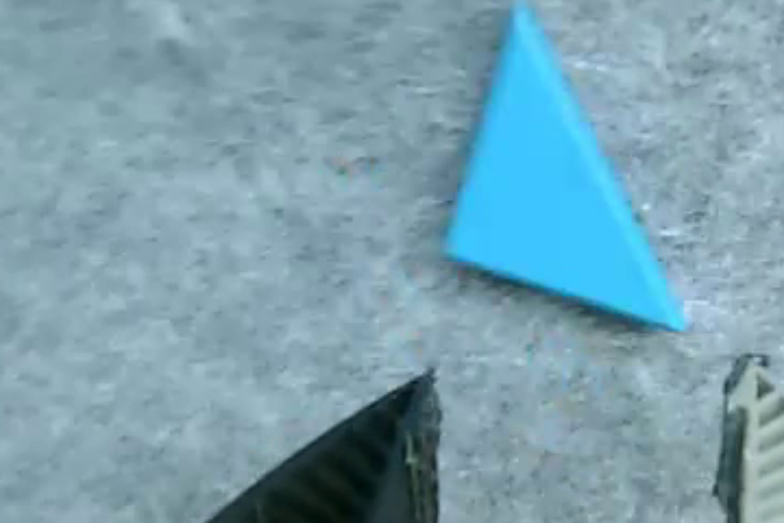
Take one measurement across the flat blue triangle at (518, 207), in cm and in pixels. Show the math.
True size ≈ 2.4 cm
Opposite edges: (444, 245), (607, 162)
Size in pixels = sqrt((607 - 444)^2 + (245 - 162)^2) = 183 px
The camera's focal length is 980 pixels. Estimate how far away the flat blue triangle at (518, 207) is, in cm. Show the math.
Depth = focal length * true size / size in pixels = 980 * 2.4 / 183 = 12.9 cm
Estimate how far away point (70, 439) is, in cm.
14.9
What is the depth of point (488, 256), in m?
0.130
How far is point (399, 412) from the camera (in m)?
0.118
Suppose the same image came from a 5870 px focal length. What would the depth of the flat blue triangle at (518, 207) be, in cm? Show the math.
Depth = focal length * true size / size in pixels = 5870 * 2.4 / 183 = 77.0 cm
